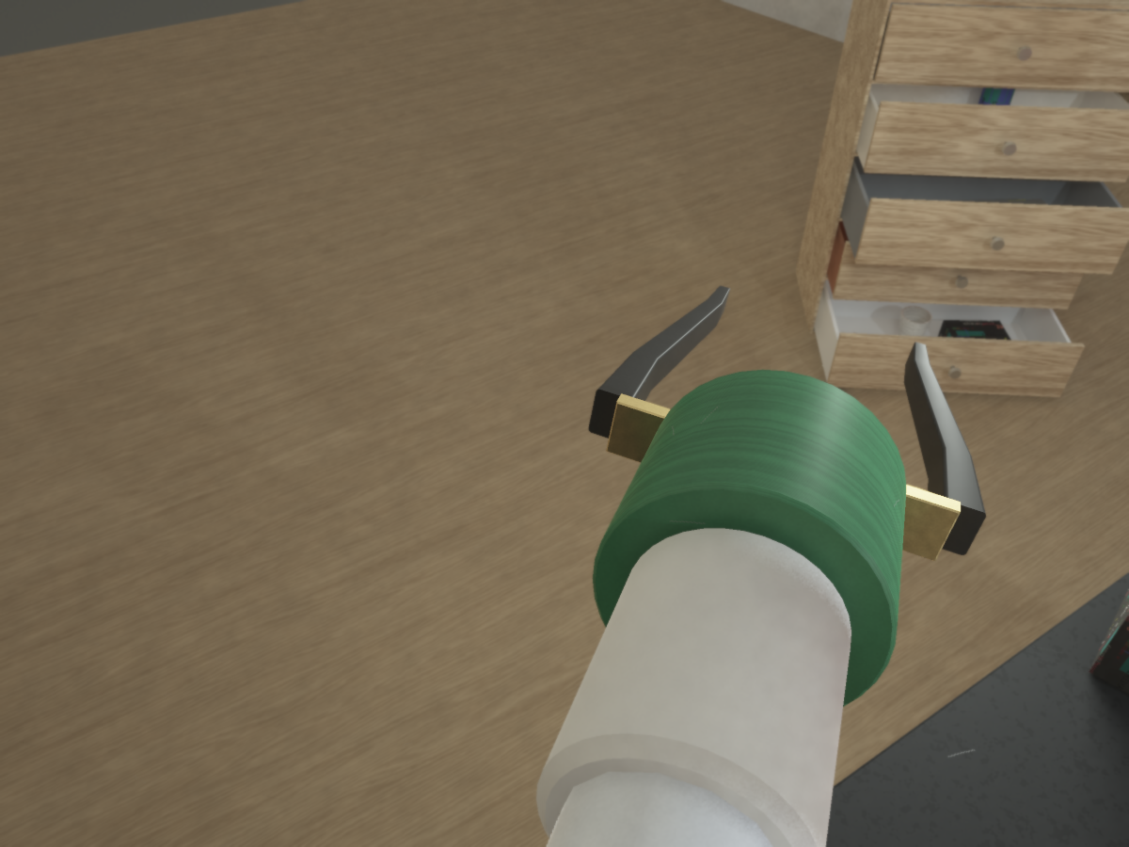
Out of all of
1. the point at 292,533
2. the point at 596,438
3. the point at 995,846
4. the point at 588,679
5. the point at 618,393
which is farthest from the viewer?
the point at 596,438

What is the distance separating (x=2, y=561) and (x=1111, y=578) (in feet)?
7.01

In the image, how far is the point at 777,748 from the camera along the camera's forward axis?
0.17 metres

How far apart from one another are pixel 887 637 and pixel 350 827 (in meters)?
1.38

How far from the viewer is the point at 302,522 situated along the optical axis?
1870 millimetres

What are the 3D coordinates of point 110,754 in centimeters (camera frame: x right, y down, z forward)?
(-73.3, 53.4, 150.1)

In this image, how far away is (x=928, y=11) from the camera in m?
1.81

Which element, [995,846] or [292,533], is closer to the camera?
[995,846]

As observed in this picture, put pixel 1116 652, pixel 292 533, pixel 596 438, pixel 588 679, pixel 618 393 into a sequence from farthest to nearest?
pixel 596 438 → pixel 292 533 → pixel 1116 652 → pixel 618 393 → pixel 588 679

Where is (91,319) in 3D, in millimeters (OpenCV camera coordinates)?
(-1205, -265, 2368)

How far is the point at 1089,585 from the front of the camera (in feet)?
5.82

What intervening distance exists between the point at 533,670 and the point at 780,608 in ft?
4.86

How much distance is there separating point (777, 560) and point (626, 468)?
1787 millimetres

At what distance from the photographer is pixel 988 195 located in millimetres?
2176

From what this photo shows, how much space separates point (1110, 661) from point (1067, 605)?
1.26m

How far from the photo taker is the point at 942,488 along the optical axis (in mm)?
283

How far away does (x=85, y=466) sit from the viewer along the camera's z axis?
198.1 centimetres

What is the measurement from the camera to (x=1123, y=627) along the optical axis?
0.61 meters

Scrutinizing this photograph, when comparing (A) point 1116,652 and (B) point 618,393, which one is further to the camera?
(A) point 1116,652

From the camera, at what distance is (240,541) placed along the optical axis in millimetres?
1832

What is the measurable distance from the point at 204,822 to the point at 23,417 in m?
1.13

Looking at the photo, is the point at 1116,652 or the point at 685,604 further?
the point at 1116,652

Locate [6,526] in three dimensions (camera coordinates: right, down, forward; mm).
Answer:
(-1115, 206, 1854)
